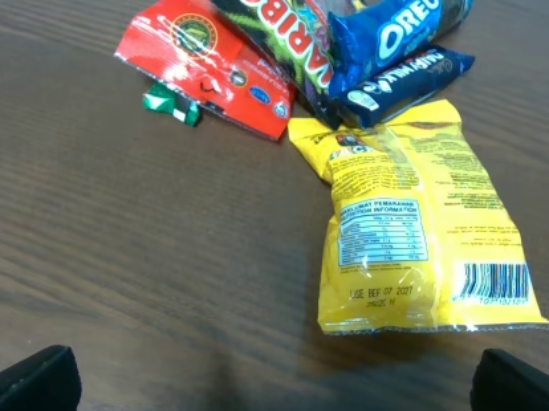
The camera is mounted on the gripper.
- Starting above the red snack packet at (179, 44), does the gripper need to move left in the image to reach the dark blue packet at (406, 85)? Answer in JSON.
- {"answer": "no"}
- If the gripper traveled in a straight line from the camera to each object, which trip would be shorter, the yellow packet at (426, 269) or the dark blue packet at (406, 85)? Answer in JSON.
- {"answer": "the yellow packet"}
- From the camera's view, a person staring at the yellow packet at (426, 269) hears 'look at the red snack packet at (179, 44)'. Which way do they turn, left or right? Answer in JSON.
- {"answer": "left"}
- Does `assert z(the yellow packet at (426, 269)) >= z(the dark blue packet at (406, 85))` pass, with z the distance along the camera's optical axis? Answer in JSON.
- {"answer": "no"}
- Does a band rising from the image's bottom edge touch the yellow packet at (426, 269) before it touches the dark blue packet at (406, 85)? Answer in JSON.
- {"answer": "yes"}
